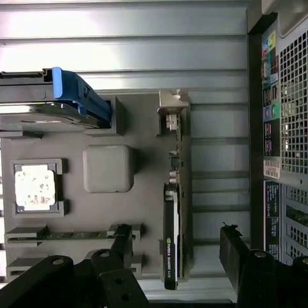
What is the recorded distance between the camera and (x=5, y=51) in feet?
0.988

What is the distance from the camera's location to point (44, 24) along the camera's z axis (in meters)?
0.298

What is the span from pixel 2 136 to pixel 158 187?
0.562 ft

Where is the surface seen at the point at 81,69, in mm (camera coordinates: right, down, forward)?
(-84, -99, 298)

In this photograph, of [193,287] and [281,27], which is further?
[193,287]

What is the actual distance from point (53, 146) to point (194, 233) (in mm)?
195

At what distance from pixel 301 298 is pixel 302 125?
0.515 feet

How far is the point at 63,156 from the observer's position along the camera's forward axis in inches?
11.63

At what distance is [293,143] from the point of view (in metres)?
0.213

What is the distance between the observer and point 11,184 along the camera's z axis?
293 mm

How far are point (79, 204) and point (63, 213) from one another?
0.064ft

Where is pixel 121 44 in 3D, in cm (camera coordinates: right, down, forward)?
(-3.8, -12.7, 29.6)

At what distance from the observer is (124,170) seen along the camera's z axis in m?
0.152

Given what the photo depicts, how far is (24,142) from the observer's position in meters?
0.295

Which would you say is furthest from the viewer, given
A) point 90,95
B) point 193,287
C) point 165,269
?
point 193,287

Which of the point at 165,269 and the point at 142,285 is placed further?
the point at 142,285

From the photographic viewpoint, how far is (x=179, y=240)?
0.218 metres
